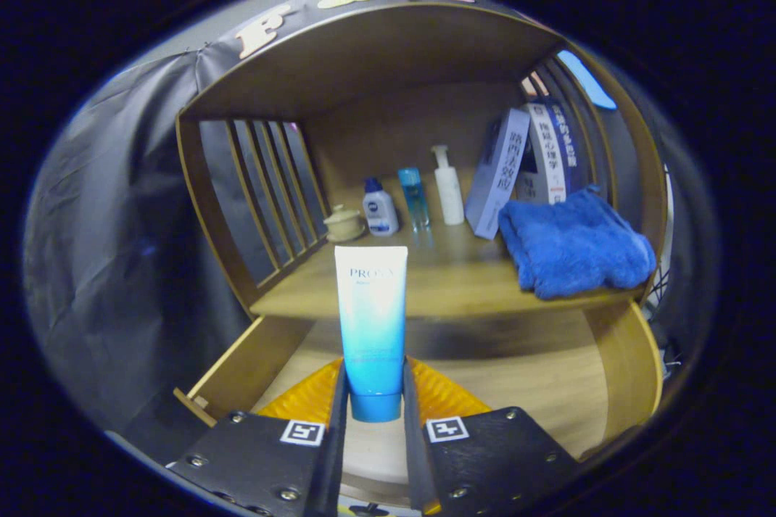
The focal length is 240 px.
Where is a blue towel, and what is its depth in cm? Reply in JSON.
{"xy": [577, 251], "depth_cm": 15.8}
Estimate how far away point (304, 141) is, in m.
0.500
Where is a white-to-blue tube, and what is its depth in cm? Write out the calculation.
Position in the image: (371, 265)
Edge pixels: (341, 333), (404, 334)
Apparent size = sqrt((404 - 341)**2 + (334 - 333)**2) = 63 px
Physical size ~ 3.2 cm
Depth = focal length * physical size / apparent size = 240 * 3.2 / 63 = 12.2 cm
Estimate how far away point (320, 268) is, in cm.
40.2
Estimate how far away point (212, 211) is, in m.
0.280
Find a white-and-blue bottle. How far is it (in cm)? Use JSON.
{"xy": [378, 200], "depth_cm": 45.0}
